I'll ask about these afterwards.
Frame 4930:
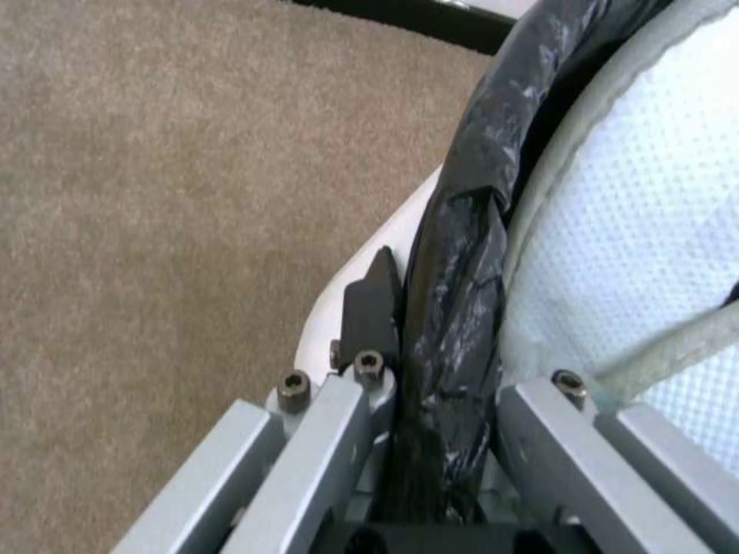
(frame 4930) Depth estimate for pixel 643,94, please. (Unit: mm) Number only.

113

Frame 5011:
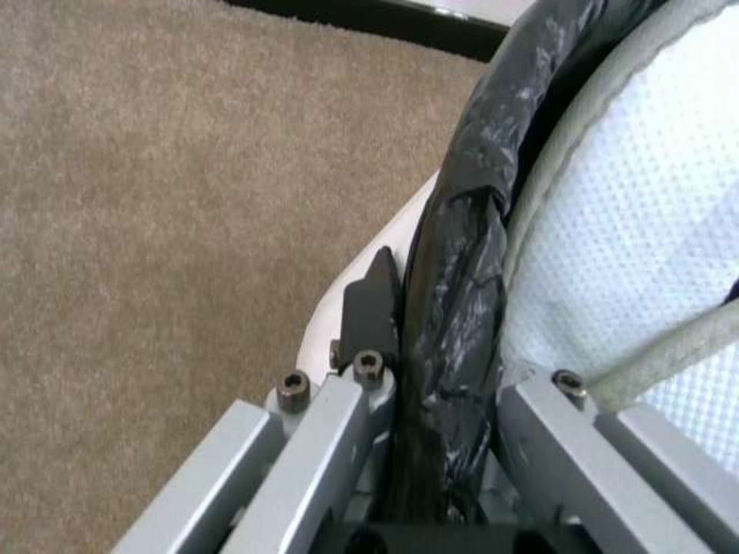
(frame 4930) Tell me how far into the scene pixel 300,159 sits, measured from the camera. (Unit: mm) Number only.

466

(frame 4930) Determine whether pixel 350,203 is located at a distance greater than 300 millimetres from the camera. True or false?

true

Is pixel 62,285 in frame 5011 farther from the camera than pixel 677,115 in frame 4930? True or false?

true

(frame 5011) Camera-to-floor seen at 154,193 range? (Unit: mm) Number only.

423

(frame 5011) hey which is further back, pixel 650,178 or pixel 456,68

pixel 456,68

